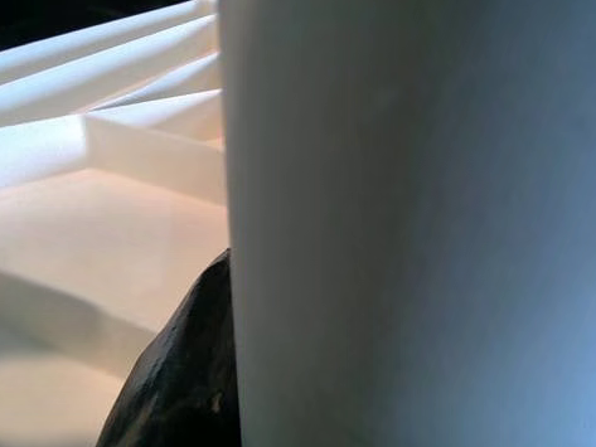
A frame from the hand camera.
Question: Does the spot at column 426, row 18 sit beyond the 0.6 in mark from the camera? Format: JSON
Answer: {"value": true}

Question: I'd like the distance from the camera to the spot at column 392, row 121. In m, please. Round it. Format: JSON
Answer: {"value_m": 0.04}

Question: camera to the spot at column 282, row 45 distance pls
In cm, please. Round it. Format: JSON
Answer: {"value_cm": 5}

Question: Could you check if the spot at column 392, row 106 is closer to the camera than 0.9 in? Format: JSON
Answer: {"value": false}

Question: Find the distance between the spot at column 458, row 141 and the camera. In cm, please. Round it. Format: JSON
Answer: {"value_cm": 4}

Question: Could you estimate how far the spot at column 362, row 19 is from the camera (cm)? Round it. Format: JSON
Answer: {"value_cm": 4}

